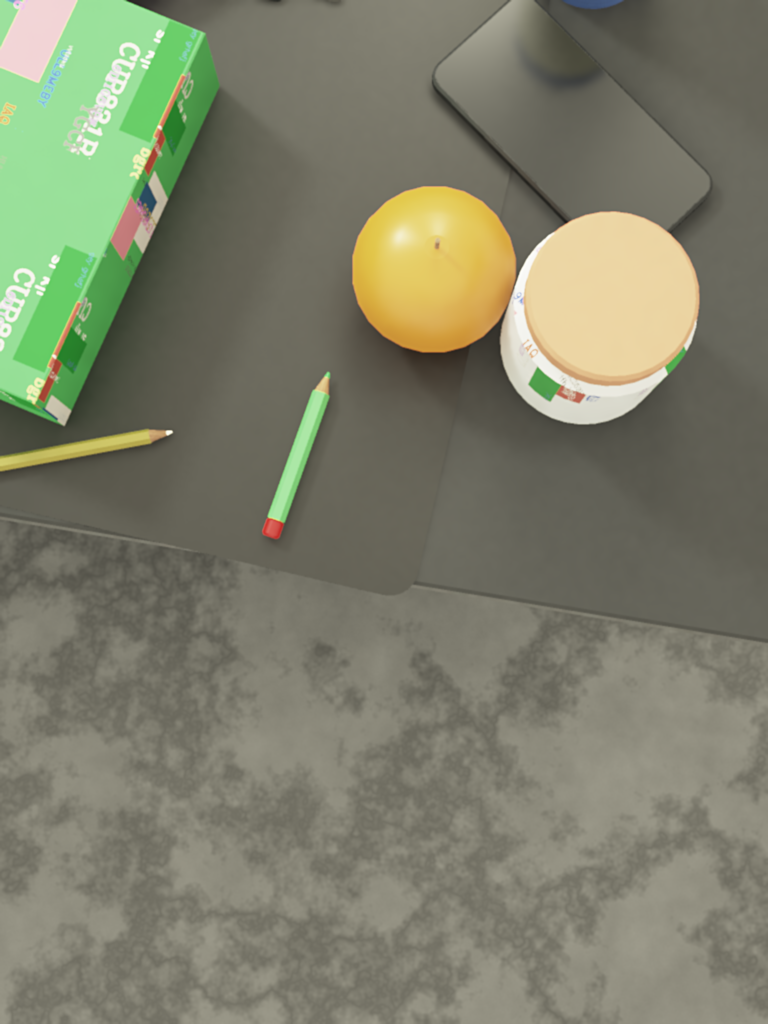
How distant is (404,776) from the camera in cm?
131.2

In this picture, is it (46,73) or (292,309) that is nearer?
(46,73)

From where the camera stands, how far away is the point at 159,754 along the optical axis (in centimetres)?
131.4

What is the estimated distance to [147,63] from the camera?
64.9 cm

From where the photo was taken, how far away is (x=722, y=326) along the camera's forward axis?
697 mm

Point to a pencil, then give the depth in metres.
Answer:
(297, 459), 0.679 metres

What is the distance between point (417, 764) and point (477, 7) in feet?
2.61

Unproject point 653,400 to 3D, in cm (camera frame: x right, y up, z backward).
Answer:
(14.2, 5.9, -69.3)

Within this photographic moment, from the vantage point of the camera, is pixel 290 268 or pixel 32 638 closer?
pixel 290 268

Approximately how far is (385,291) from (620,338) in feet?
0.38

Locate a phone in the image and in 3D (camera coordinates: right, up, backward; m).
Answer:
[567, 122], at (0.097, 0.207, -0.700)

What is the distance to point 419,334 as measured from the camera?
0.64 meters

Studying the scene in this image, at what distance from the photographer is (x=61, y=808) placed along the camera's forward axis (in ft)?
4.29

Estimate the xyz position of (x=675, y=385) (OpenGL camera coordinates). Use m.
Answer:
(0.153, 0.067, -0.693)

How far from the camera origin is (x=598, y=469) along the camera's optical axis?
688mm

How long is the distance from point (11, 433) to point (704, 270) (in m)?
0.38

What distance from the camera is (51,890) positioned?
1299 mm

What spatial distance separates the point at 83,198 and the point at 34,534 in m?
0.75

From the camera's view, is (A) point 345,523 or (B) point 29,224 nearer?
(B) point 29,224
